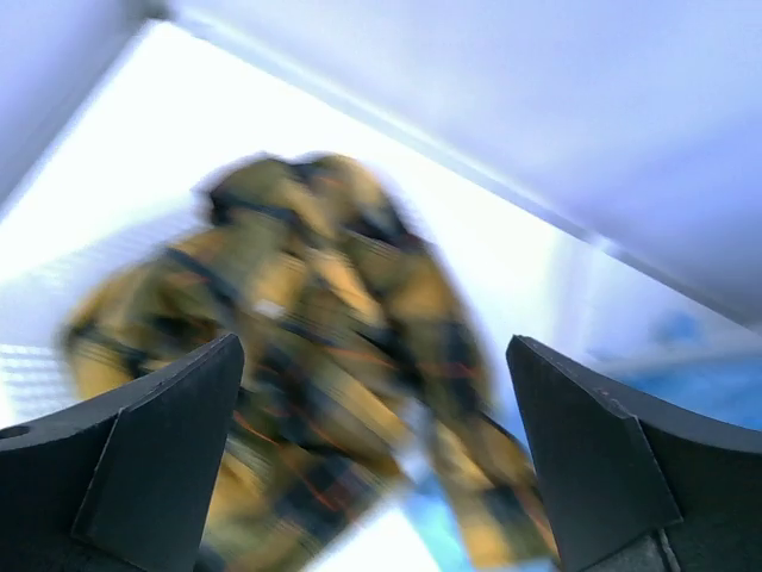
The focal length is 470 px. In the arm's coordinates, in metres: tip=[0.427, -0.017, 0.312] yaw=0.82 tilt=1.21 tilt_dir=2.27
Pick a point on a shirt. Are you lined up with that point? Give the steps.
Shirt: at (333, 358)
Spot straight below the gripper: (288, 401)
Error right in the image ~ 0.029 m
Error up in the image ~ 0.032 m
Image right, in the arm's axes = (cos(yaw), sin(yaw)) = (cos(0.82), sin(0.82)) = (0.682, 0.731)
Image up, in the arm's axes = (-sin(yaw), cos(yaw)) = (-0.731, 0.682)
Move = error right * image right + error up * image up = 0.029 * (0.682, 0.731) + 0.032 * (-0.731, 0.682) = (-0.004, 0.043) m
New position = tip + move = (0.427, -0.017) + (-0.004, 0.043) = (0.423, 0.026) m
Length of the move = sqrt((-0.004)**2 + 0.043**2) = 0.043 m
Lined up (within 0.02 m)? 0.043 >= 0.02, so no
